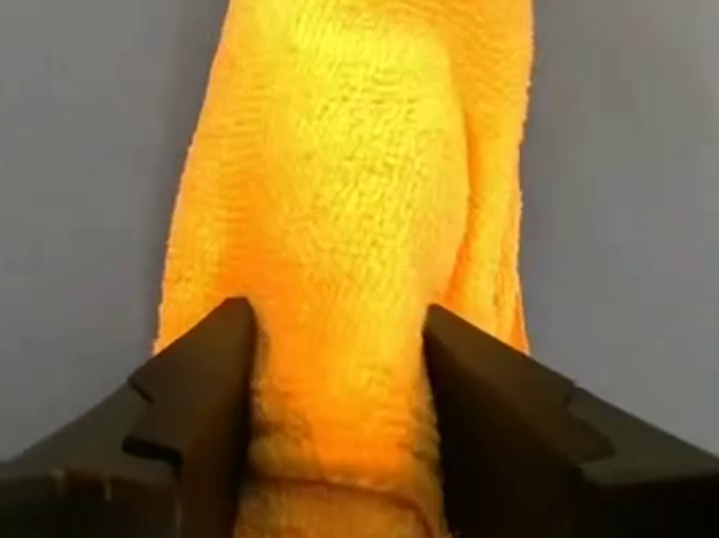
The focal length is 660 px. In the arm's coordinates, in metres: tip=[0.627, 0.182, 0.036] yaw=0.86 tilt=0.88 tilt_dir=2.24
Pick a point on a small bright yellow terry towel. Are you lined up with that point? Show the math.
Small bright yellow terry towel: at (349, 210)
Where the gripper would land if lowered straight down: (332, 332)
Gap right in the picture ≈ -0.003 m
Gap up in the picture ≈ 0.011 m
Picture right, in the arm's axes = (cos(yaw), sin(yaw)) = (cos(0.86), sin(0.86)) = (0.652, 0.758)
Picture up, in the arm's axes = (-sin(yaw), cos(yaw)) = (-0.758, 0.652)
Move = gap right * picture right + gap up * picture up = -0.003 * (0.652, 0.758) + 0.011 * (-0.758, 0.652) = (-0.010, 0.005) m
Target = tip + move = (0.627, 0.182) + (-0.010, 0.005) = (0.617, 0.187) m
Distance to move = sqrt((-0.010)^2 + 0.005^2) = 0.011 m
Lined up (within 0.02 m)? 0.011 < 0.02, so yes
